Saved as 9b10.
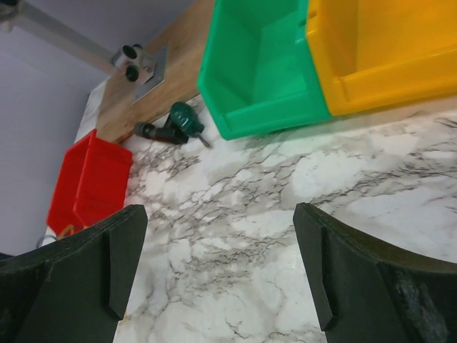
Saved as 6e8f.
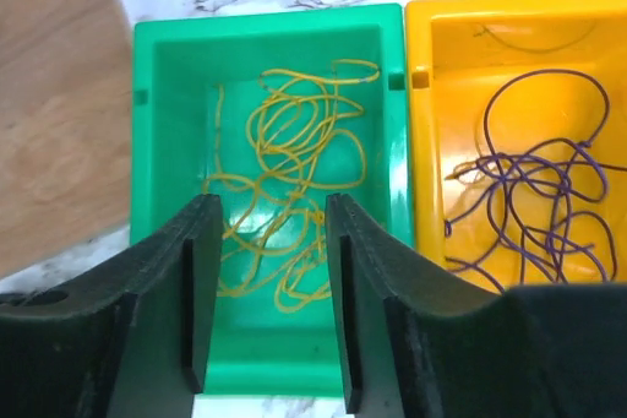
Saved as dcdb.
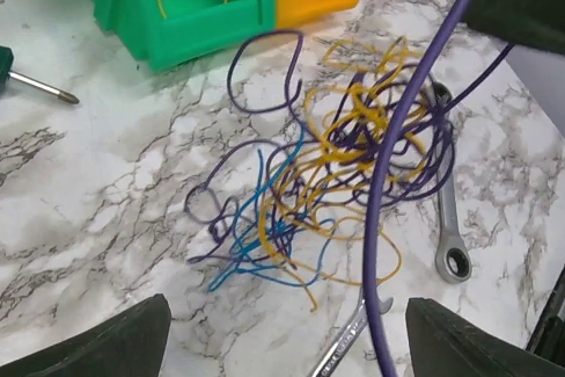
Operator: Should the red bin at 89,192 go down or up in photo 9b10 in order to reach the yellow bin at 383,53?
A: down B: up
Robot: B: up
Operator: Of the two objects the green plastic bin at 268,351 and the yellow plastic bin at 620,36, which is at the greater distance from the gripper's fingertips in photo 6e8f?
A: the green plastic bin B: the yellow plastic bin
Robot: B: the yellow plastic bin
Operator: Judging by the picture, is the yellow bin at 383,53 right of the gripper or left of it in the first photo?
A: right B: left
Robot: A: right
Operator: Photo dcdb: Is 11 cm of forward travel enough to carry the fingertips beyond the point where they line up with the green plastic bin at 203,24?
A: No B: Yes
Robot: A: No
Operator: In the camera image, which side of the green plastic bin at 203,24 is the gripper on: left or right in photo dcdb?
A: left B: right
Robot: B: right
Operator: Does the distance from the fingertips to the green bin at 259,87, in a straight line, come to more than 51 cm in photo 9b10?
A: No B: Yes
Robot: A: No
